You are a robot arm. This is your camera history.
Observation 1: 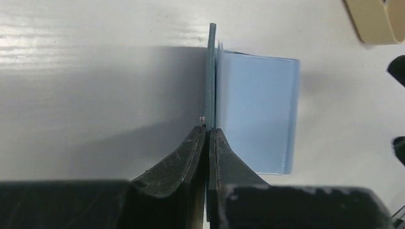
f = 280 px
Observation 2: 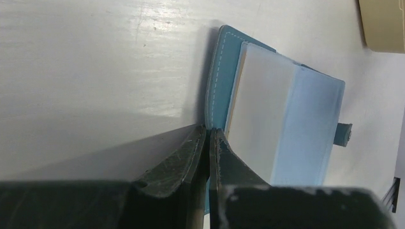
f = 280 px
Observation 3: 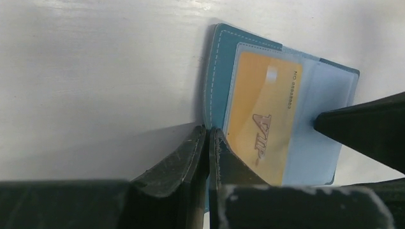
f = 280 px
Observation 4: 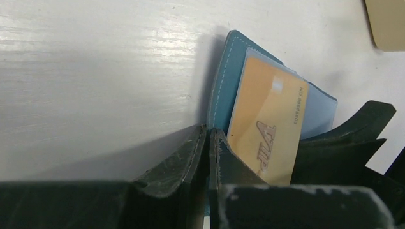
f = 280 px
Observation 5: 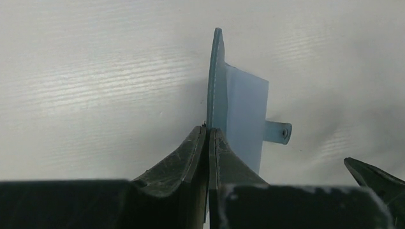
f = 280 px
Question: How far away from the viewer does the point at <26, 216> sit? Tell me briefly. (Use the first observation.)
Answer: 3.3 cm.

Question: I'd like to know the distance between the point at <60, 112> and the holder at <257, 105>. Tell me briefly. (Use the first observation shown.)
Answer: Roughly 11.3 cm in a straight line.

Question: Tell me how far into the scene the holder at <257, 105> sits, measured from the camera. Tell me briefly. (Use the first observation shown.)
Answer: Close to 16.0 cm.

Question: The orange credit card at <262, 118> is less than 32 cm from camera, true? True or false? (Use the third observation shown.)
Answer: true

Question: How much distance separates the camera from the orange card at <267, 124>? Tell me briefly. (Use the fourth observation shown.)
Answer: Roughly 16.1 cm.

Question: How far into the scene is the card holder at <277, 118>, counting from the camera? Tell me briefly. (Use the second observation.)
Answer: About 19.6 cm.

